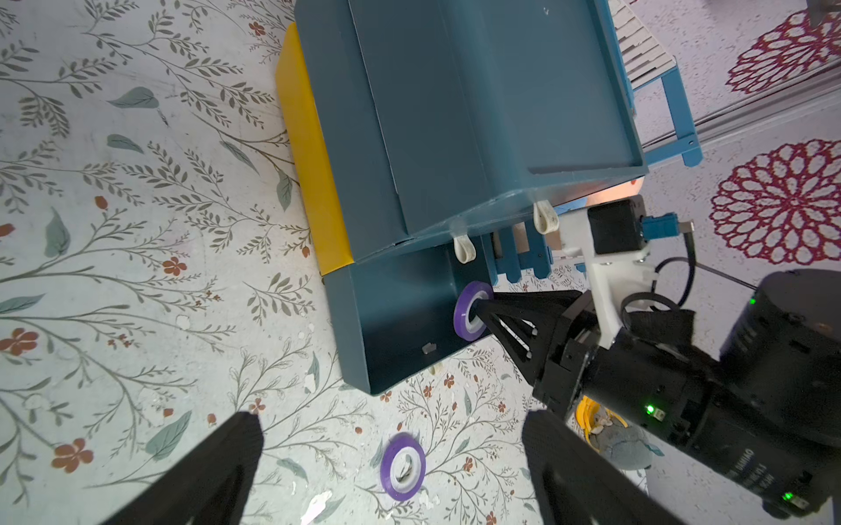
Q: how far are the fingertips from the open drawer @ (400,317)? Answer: Around 24.2 centimetres to the open drawer @ (400,317).
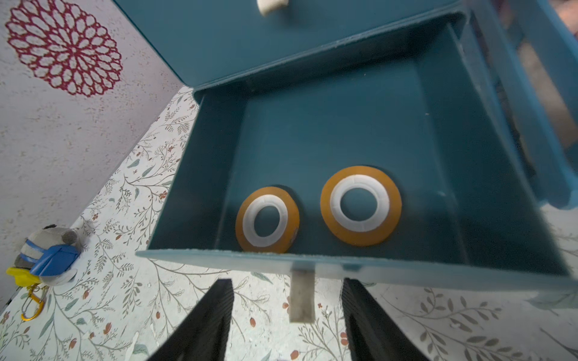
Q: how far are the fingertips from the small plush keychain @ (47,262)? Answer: Around 44.4 centimetres to the small plush keychain @ (47,262).
